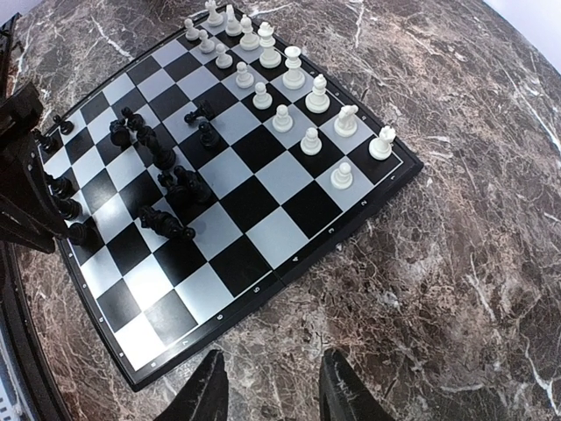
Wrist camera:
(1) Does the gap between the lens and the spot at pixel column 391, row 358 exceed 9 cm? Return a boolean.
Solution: True
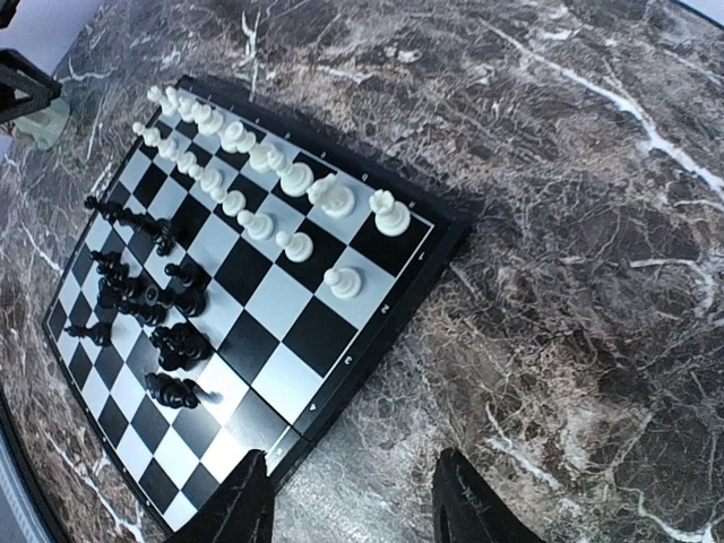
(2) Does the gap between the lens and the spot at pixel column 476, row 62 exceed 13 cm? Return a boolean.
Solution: True
